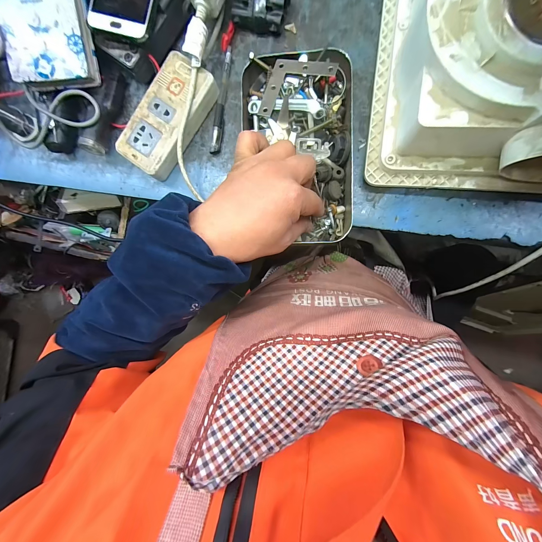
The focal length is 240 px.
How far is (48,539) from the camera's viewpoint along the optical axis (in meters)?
0.127

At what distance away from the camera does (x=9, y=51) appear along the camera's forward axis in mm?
289

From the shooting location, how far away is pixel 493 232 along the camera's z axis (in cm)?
28.8

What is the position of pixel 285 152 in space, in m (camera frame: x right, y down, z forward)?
(0.014, -0.115, 0.230)

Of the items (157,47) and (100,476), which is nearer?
(100,476)

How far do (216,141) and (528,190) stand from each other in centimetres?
37.3

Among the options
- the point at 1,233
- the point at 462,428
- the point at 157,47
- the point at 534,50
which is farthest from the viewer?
the point at 1,233

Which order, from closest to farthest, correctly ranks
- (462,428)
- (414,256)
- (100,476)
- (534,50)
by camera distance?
(462,428)
(100,476)
(534,50)
(414,256)

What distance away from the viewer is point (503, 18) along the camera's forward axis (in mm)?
187

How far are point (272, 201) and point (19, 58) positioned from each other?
1.241 feet

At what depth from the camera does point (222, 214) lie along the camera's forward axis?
20.6cm

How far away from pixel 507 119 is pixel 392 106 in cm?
10.9

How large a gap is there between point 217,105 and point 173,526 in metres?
0.405

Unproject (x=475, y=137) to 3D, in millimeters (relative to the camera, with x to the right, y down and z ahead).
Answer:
(200, -131, 233)

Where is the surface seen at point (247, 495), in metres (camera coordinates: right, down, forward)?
(-0.012, 0.119, 0.125)

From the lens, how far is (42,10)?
0.906 ft

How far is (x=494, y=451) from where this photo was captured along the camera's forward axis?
105 mm

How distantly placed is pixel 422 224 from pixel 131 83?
0.448 meters

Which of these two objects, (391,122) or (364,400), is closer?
(364,400)

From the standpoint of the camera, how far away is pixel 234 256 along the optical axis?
216 mm

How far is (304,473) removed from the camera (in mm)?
135

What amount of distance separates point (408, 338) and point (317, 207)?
144mm

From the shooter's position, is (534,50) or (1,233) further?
(1,233)
